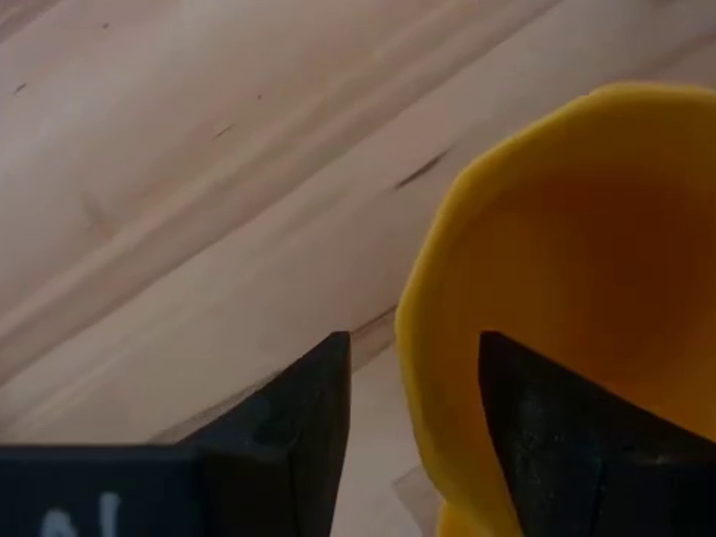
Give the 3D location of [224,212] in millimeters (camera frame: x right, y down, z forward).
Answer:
(-50, -21, 184)

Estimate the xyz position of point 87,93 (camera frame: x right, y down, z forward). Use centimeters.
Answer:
(-10.4, -6.7, 18.9)

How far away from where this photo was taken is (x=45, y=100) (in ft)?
0.626

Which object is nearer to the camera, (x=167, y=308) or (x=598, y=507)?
(x=598, y=507)

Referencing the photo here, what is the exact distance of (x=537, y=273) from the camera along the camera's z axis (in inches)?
6.61

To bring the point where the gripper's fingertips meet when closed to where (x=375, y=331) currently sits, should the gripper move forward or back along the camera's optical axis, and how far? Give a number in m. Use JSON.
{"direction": "forward", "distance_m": 0.070}

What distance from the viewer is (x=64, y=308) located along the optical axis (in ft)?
0.632

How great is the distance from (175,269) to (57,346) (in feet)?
0.190

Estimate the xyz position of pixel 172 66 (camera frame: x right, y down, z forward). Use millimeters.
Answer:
(-70, -76, 184)

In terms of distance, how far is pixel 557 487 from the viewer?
7.0 cm

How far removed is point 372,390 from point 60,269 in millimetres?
130

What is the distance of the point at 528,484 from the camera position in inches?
3.12

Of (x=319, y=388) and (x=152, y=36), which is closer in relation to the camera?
(x=319, y=388)

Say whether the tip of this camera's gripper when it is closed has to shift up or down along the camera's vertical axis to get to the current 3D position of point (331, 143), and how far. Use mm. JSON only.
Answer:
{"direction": "up", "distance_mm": 66}

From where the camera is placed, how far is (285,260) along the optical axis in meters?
0.182

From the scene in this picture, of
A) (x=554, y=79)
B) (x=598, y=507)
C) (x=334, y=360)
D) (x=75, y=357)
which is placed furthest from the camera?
(x=75, y=357)

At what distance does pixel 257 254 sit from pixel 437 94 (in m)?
0.088

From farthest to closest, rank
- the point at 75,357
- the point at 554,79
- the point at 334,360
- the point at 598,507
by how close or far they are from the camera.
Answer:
1. the point at 75,357
2. the point at 554,79
3. the point at 334,360
4. the point at 598,507

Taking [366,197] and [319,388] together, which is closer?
[319,388]

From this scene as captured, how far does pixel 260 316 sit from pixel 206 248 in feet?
0.108

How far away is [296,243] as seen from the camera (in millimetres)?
181

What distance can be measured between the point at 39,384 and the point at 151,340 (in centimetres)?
5.0

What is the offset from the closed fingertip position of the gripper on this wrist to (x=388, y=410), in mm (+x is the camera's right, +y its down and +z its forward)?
(-3, 33, 70)

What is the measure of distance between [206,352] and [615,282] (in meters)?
0.151

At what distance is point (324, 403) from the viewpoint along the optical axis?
0.241 feet

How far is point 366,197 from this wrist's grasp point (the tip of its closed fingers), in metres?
0.083

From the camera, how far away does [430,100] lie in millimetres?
174
